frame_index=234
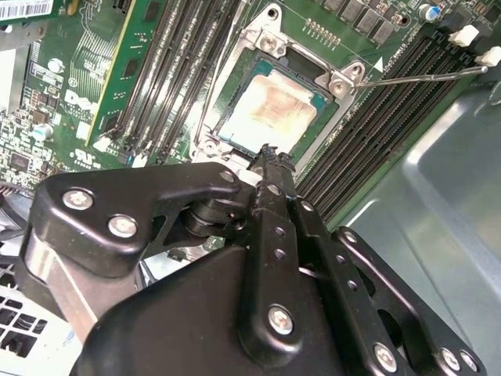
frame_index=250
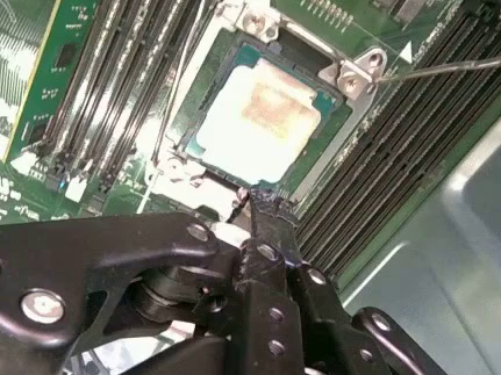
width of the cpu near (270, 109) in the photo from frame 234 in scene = 4 cm
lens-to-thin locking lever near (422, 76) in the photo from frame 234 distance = 17 cm
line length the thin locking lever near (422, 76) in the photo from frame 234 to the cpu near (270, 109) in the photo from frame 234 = 9 cm
